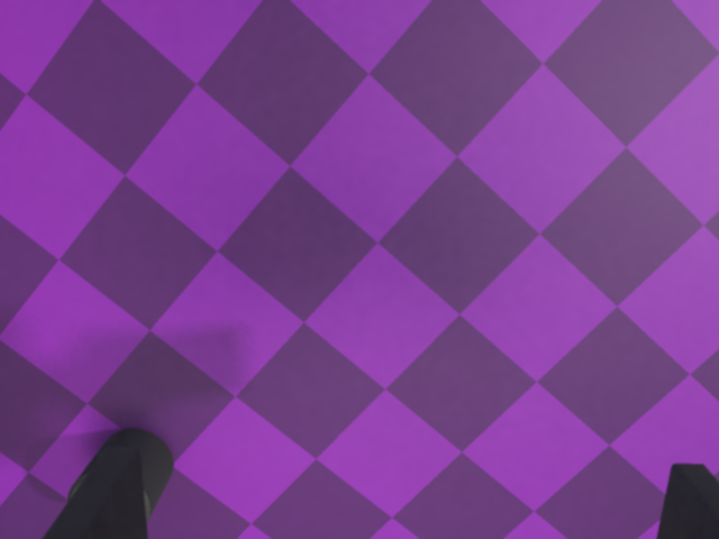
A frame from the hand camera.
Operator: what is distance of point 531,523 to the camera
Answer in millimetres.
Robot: 255 mm
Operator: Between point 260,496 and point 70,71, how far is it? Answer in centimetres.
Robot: 17.4 cm
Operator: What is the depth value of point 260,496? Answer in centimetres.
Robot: 25.3 cm
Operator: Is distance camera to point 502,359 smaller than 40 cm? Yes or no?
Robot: yes
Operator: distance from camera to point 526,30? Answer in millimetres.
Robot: 204 mm
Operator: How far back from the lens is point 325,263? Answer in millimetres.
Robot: 226 mm
